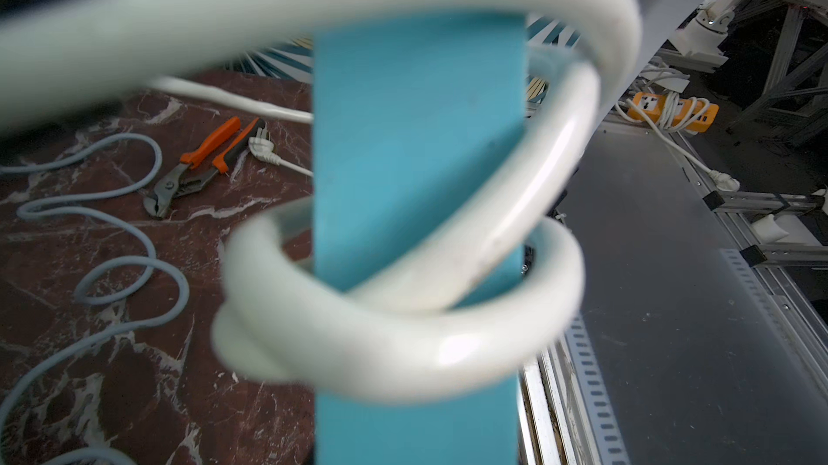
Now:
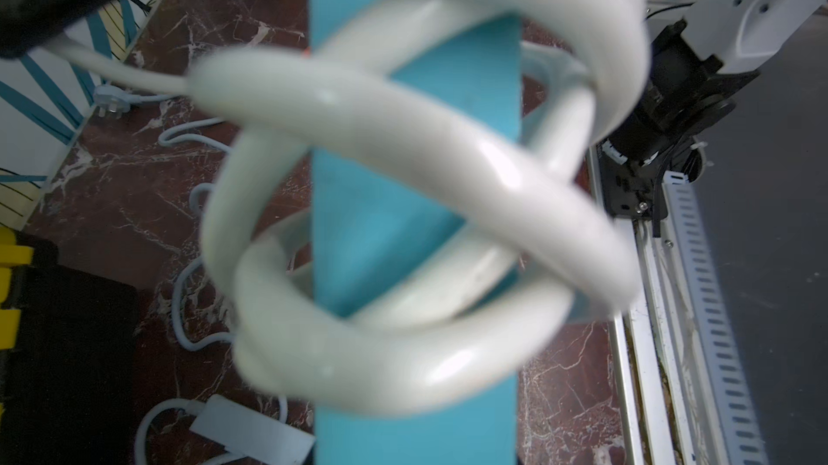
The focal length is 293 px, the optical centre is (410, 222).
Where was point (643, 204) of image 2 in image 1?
[524, 265]
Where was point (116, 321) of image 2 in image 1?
out of view
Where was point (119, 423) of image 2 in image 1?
out of view
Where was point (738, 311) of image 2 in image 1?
[601, 352]
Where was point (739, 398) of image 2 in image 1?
[611, 430]
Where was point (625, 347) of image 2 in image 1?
[521, 398]
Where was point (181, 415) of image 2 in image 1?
out of view
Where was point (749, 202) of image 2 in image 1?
[599, 259]
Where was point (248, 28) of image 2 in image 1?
[156, 102]
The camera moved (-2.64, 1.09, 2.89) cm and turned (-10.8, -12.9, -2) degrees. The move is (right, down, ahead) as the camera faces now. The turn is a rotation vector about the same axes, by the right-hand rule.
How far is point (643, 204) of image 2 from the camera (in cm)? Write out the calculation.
Match in image 1: (524, 265)
Lens distortion: small
Corrected for the turn = (524, 265) rotated by (10.8, 12.9, 2) degrees = (606, 217)
Disparity in x = 606 − 643 = -37 px
Pixels from centre = 606 − 410 = 196 px
Depth = (focal length × move right − pixels from centre × move ahead) ÷ disparity = (293 × (-2.64) − 196 × 2.89) ÷ (-37) = (-773.52 − 566.44) ÷ (-37) = -1339.96 ÷ (-37) = 36.2 cm
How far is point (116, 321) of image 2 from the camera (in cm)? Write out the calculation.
Match in image 1: out of view, so can't triangulate
Estimated depth ≈ 29.6 cm
